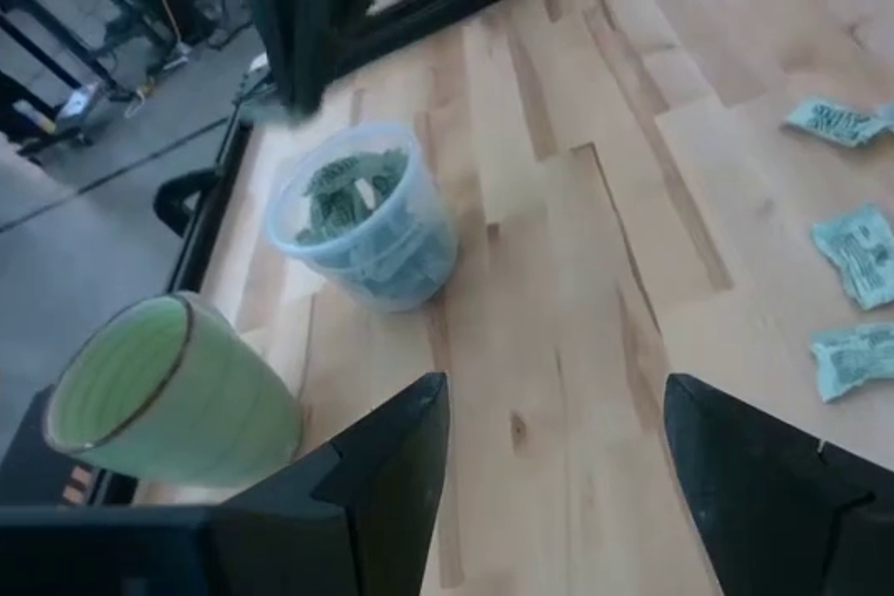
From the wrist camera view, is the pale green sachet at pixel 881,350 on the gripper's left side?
no
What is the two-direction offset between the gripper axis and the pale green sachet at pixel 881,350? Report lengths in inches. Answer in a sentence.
To line the gripper up with the pale green sachet at pixel 881,350 in its own frame, it should move 5.8 in right and 1.6 in down.
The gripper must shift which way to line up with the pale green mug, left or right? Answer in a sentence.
To grasp the pale green mug, the jaws have to slide left.
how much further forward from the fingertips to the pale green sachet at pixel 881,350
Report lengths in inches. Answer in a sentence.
Along the tool axis, the pale green sachet at pixel 881,350 sits beyond the tool tip by 4.3 in.
